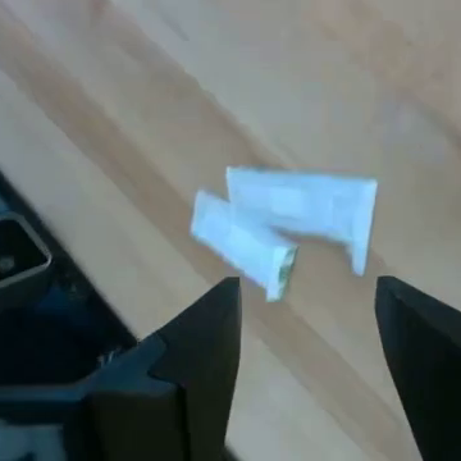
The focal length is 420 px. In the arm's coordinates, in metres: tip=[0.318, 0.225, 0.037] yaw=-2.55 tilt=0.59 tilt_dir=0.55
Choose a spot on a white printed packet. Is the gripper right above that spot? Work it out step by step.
White printed packet: pixel (319, 205)
Going straight down, the gripper lands at: (380, 249)
Gap right in the picture ≈ -0.023 m
Gap up in the picture ≈ 0.012 m
Picture right, in the arm's axes = (cos(yaw), sin(yaw)) = (cos(-2.55), sin(-2.55)) = (-0.830, -0.558)
Picture up, in the arm's axes = (-sin(yaw), cos(yaw)) = (0.558, -0.830)
Move = gap right · picture right + gap up · picture up = -0.023 · (-0.830, -0.558) + 0.012 · (0.558, -0.830) = (0.026, 0.003) m
New position = tip + move = (0.318, 0.225) + (0.026, 0.003) = (0.344, 0.228) m
Length of the move = √(0.026² + 0.003²) = 0.026 m
Lined up (within 0.02 m)? 0.026 ≥ 0.02, so no
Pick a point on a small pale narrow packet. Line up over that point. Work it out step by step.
Small pale narrow packet: pixel (245, 241)
Going straight down, the gripper lands at: (380, 249)
Gap right in the picture ≈ -0.055 m
Gap up in the picture ≈ -0.007 m
Picture right, in the arm's axes = (cos(yaw), sin(yaw)) = (cos(-2.55), sin(-2.55)) = (-0.830, -0.558)
Picture up, in the arm's axes = (-sin(yaw), cos(yaw)) = (0.558, -0.830)
Move = gap right · picture right + gap up · picture up = -0.055 · (-0.830, -0.558) + (-0.007) · (0.558, -0.830) = (0.042, 0.037) m
New position = tip + move = (0.318, 0.225) + (0.042, 0.037) = (0.360, 0.262) m
Length of the move = √(0.042² + 0.037²) = 0.056 m
Lined up already (within 0.02 m)? 0.056 ≥ 0.02, so no
